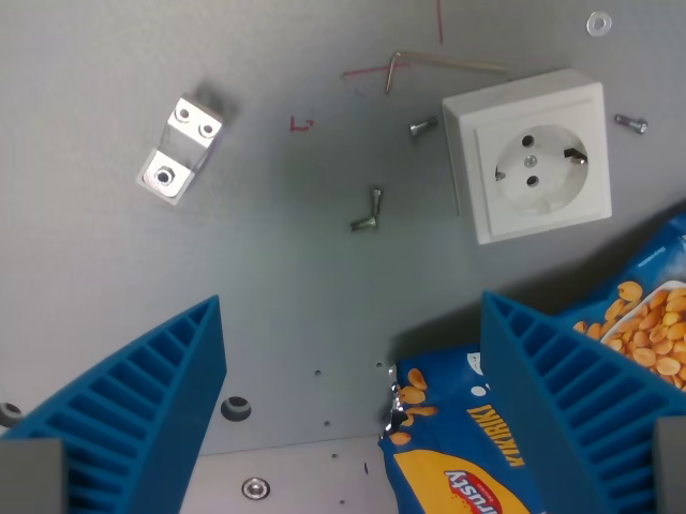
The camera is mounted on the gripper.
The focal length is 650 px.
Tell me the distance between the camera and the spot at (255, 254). 11.8 inches.
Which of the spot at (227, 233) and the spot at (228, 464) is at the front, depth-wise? The spot at (227, 233).
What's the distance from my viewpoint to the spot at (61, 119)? 10.7 inches.
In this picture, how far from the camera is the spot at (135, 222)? 11.5 inches.
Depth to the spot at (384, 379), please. 12.9 inches.
